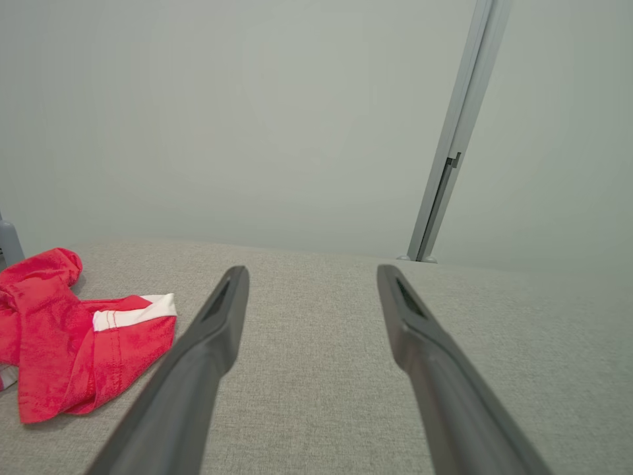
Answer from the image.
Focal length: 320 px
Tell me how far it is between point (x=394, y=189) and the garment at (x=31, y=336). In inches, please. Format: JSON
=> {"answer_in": 26.3}
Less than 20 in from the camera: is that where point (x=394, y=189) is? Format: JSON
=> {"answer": false}
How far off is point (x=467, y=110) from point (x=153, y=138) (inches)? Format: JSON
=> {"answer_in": 26.0}
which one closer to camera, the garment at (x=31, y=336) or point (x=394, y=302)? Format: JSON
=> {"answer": "point (x=394, y=302)"}
